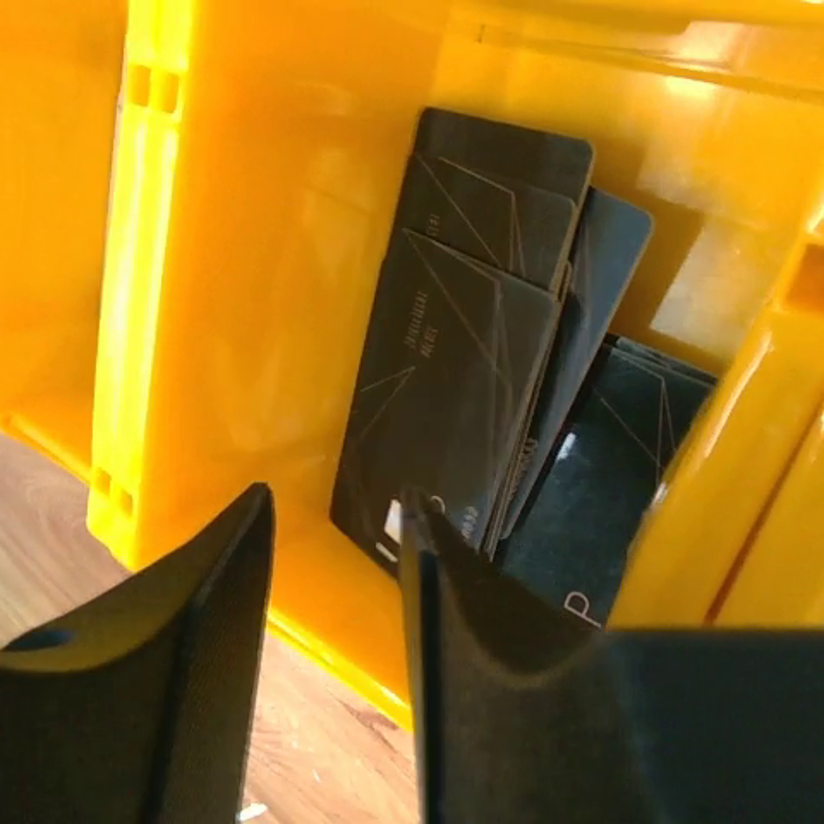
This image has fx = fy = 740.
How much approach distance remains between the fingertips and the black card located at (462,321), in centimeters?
5.0 centimeters

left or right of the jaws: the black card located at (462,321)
right

